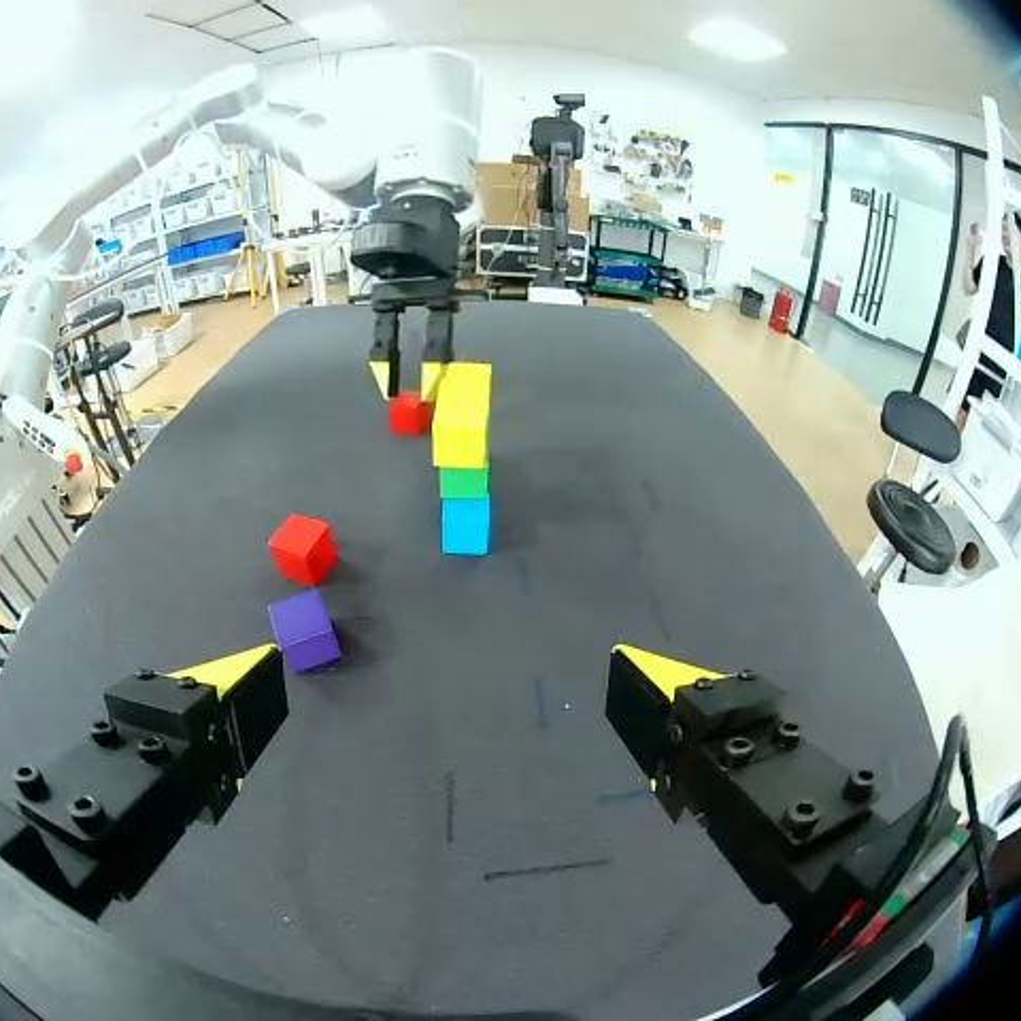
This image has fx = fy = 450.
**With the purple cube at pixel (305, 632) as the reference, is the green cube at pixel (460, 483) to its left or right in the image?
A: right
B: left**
A

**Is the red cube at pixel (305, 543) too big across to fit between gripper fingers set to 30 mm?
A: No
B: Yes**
B

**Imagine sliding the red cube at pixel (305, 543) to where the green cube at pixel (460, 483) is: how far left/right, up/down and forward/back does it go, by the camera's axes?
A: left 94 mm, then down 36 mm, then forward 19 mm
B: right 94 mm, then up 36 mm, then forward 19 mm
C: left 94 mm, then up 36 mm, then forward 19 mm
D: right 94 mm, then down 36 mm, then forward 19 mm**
B

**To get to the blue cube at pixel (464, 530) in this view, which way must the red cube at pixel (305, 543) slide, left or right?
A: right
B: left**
A

